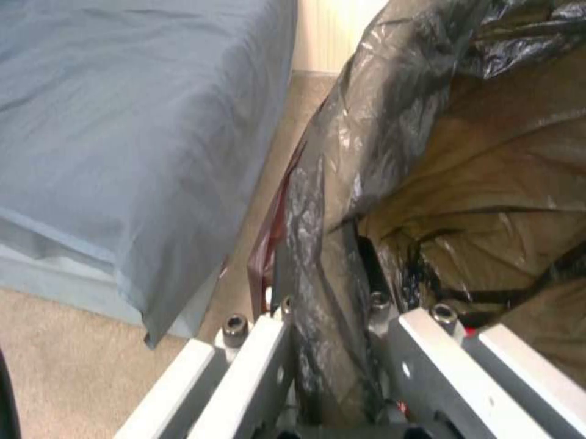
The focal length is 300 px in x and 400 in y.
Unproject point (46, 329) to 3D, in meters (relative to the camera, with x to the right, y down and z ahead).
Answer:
(-0.507, 0.165, 0.604)

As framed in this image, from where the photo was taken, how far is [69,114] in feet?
1.365

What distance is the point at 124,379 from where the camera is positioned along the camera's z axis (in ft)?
1.768

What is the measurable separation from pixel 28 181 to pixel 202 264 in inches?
8.52

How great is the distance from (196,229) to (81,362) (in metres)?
0.371

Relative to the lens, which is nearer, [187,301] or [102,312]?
[187,301]

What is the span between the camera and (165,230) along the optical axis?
347 millimetres

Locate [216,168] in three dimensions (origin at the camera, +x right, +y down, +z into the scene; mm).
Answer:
(-114, -61, 444)

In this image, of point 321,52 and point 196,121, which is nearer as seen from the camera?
point 196,121

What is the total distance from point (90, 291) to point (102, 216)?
0.918 feet

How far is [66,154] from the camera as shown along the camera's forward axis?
0.367 m

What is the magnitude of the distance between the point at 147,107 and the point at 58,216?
159 millimetres

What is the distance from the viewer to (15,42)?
56.4 centimetres

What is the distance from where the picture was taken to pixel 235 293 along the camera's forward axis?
2.027 feet

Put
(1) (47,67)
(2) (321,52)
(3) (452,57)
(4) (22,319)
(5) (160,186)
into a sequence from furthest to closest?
(2) (321,52) > (4) (22,319) > (1) (47,67) > (5) (160,186) > (3) (452,57)

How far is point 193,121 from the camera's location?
410mm

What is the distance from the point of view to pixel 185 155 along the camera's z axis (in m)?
0.386

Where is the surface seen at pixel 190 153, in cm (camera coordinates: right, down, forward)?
(-13.5, -6.8, 39.3)

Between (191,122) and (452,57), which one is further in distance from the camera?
(191,122)

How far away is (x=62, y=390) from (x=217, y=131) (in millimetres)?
461

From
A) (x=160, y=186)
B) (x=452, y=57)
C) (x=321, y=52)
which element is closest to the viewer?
(x=452, y=57)

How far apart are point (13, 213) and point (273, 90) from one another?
1.575 ft

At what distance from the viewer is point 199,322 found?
1.867 ft
